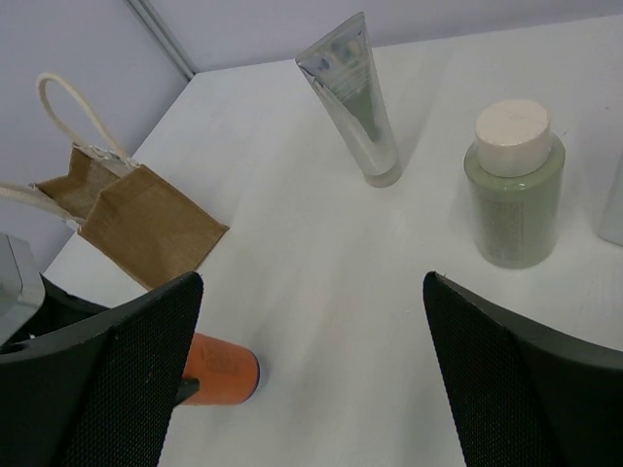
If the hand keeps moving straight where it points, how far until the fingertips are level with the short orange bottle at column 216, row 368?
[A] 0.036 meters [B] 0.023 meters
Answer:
[A] 0.036 meters
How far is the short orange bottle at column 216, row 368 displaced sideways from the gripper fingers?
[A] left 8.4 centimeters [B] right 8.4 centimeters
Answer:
[A] left 8.4 centimeters
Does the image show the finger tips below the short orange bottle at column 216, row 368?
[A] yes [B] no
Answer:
[B] no
